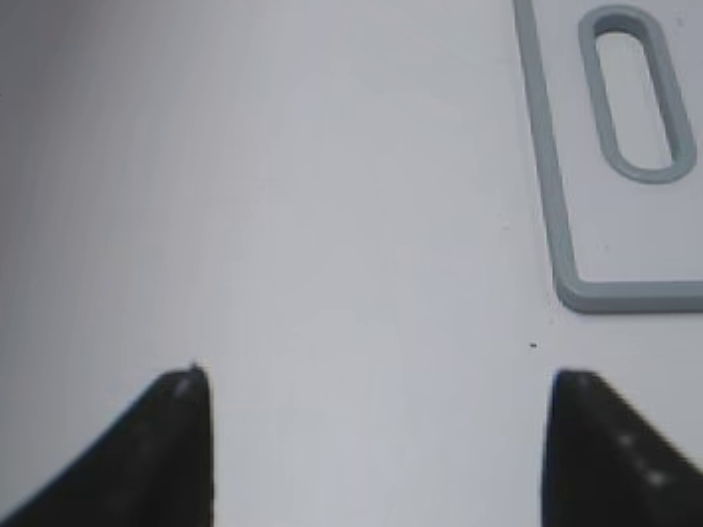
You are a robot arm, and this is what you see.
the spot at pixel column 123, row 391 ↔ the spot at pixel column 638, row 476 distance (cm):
31
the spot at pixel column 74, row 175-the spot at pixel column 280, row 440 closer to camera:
spot at pixel column 280, row 440
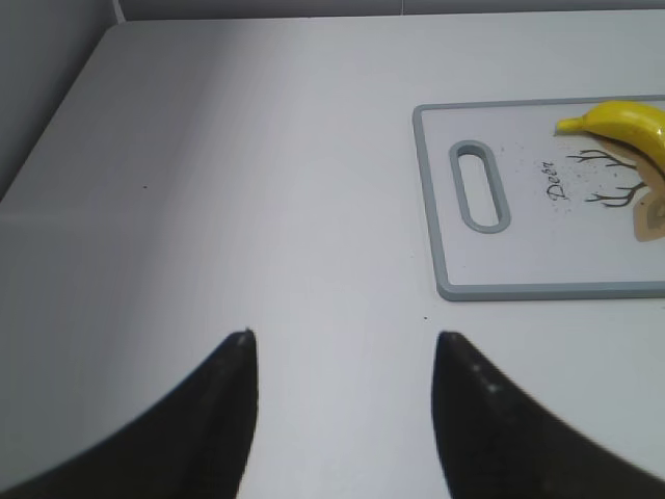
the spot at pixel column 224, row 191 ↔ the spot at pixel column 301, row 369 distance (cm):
19
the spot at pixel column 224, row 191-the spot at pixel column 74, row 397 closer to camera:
spot at pixel column 74, row 397
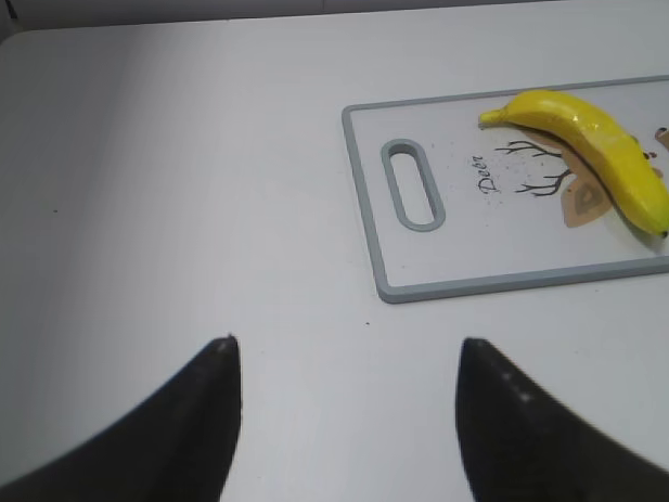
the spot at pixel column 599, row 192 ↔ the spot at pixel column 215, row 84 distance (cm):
39
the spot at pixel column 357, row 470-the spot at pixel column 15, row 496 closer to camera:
spot at pixel column 15, row 496
